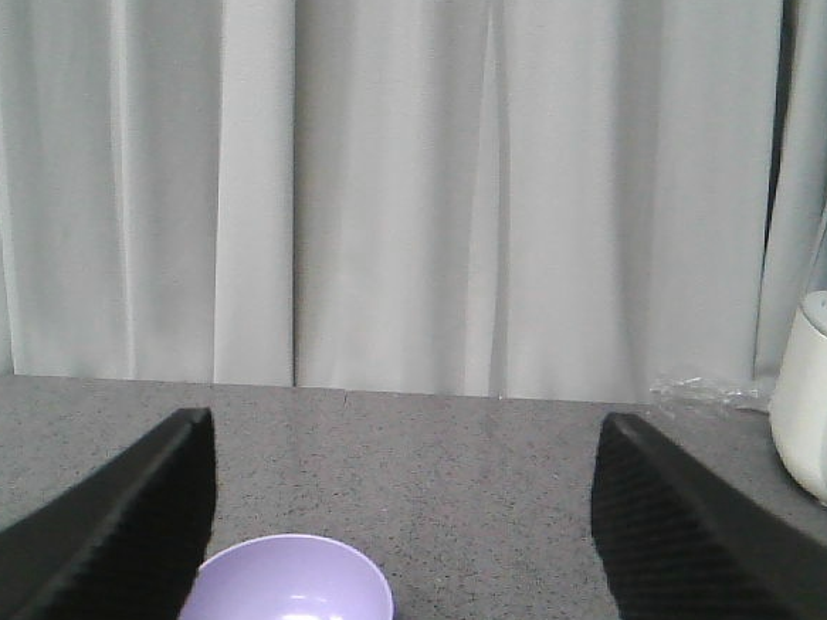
* **the bowl left-right relation to gripper:** Left
* **vertical end effector jog to the bowl in wrist frame:** 11.8 inches down
* **the bowl depth estimate:** 19.1 inches
